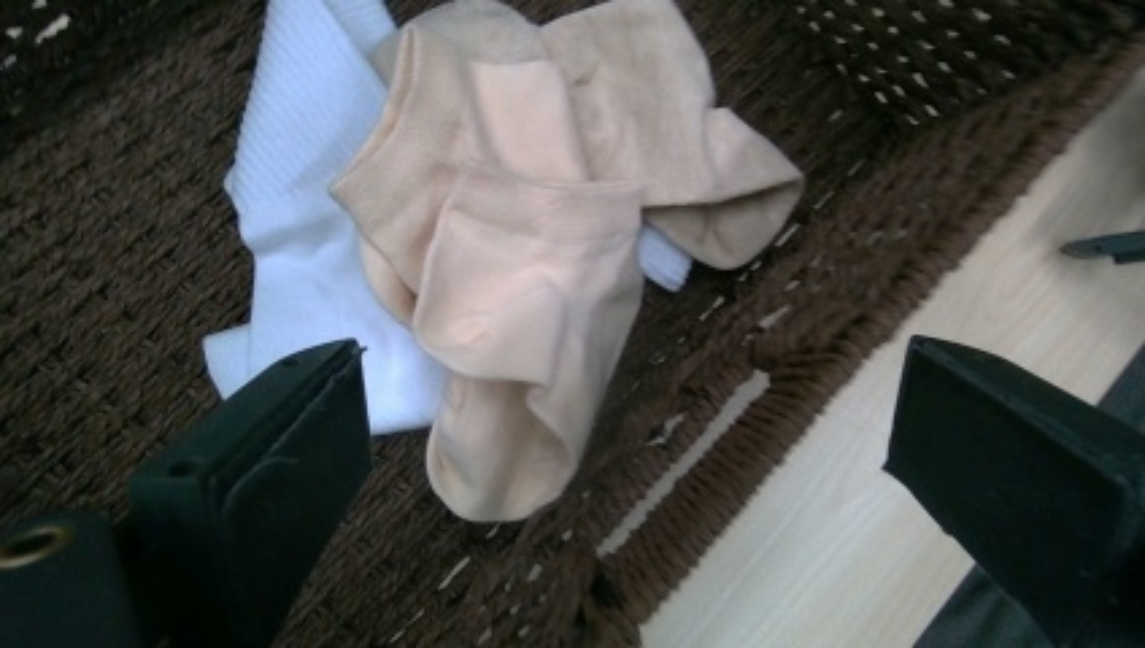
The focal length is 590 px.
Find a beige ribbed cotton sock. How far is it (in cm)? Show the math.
Pixel: (536, 276)
Endpoints: (500, 520), (543, 182)
Size in pixels = sqrt((543 - 500)^2 + (520 - 182)^2) = 341 px
Physical size ≈ 11.5 cm
Distance = focal length * physical size / size in pixels = 590 * 11.5 / 341 = 19.9 cm
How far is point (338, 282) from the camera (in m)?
0.219
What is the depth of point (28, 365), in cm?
20.6
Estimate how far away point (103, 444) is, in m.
0.209
